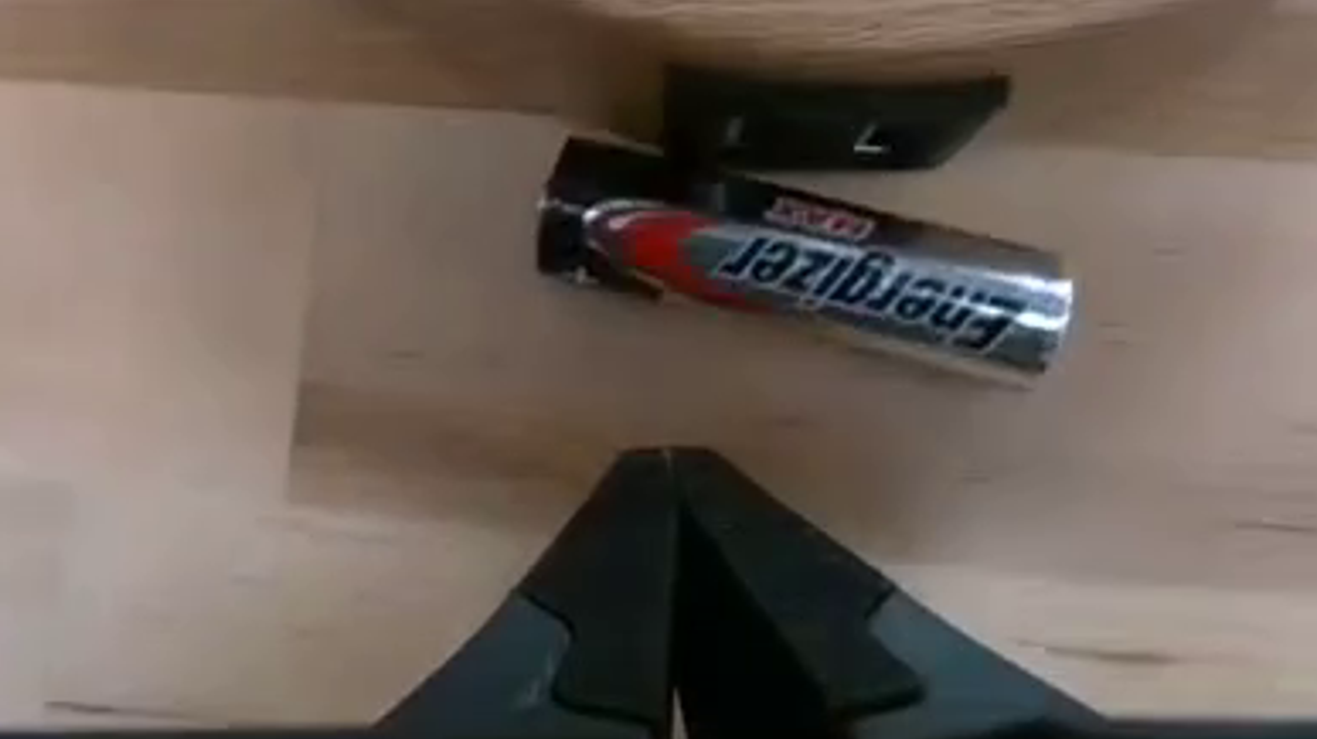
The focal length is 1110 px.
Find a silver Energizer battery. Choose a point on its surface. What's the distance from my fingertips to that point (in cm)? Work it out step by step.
Where the fingertips would meet: pixel (668, 499), depth ≈ 10.9 cm
Silver Energizer battery: pixel (746, 243), depth ≈ 10.8 cm
Forward = object depth - fingertip depth = 10.8 - 10.9 = -0.1 cm
Right of the fingertips ≈ 0.8 cm
Down from the fingertips ≈ -2.5 cm
Distance = √(forward² + right² + down²) = √((-0.1)² + 0.8² + (-2.5)²) = 2.6 cm
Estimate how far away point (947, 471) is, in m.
0.11
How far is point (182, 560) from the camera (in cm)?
11.8
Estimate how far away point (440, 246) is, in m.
0.12
